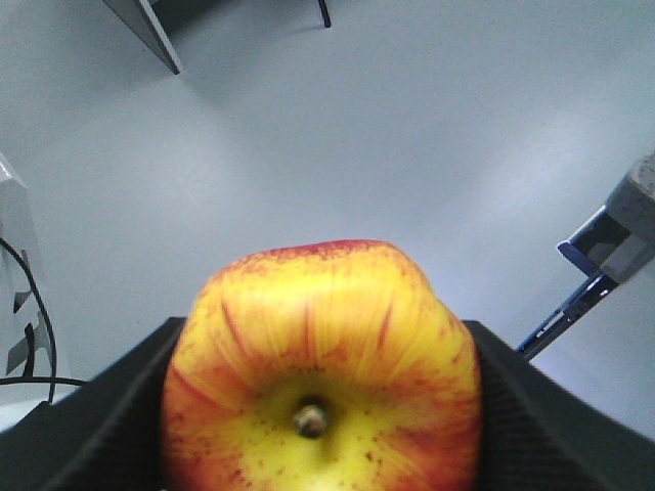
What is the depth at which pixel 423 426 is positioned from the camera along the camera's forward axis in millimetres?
94

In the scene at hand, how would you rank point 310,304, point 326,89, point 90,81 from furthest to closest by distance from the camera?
point 90,81 → point 326,89 → point 310,304

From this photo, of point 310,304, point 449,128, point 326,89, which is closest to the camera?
point 310,304

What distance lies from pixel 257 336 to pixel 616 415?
1.158 metres

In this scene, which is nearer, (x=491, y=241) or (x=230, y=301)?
(x=230, y=301)

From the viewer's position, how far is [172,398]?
9.6 cm

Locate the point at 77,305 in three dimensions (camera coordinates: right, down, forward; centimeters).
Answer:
(-64.2, 19.8, 128.2)

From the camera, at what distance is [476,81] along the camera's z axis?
4.683 ft

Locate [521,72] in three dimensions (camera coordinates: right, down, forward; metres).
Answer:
(0.533, -0.436, 1.425)

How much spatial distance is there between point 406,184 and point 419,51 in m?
0.451

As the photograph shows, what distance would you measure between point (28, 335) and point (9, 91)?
4.448 ft

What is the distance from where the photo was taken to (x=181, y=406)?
3.73 inches

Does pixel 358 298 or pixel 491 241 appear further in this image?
pixel 491 241

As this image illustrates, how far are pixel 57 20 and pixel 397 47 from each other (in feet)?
3.788

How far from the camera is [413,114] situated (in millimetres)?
1405

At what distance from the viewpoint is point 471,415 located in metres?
0.096

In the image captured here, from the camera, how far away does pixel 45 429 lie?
7.6 cm

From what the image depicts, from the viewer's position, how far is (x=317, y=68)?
1511mm

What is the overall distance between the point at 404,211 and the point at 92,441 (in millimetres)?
1231

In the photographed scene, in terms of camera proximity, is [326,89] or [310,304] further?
[326,89]

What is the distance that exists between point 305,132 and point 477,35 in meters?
0.591

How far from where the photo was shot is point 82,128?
4.961 ft

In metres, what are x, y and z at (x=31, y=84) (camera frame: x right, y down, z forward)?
(-0.950, -0.454, 1.606)
